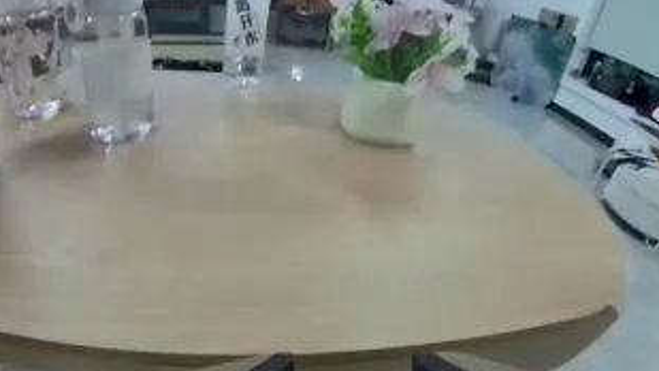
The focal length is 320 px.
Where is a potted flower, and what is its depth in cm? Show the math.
Position in the image: (408, 43)
Endpoints: (354, 64), (474, 55)
Apparent size = √((474 − 354)² + (64 − 55)²) = 120 px
Real size ≈ 13.9 cm
Distance = focal length × real size ÷ apparent size = 320 × 13.9 ÷ 120 = 37.1 cm
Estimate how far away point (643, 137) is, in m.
2.053
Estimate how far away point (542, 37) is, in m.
2.562
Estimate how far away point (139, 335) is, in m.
0.152
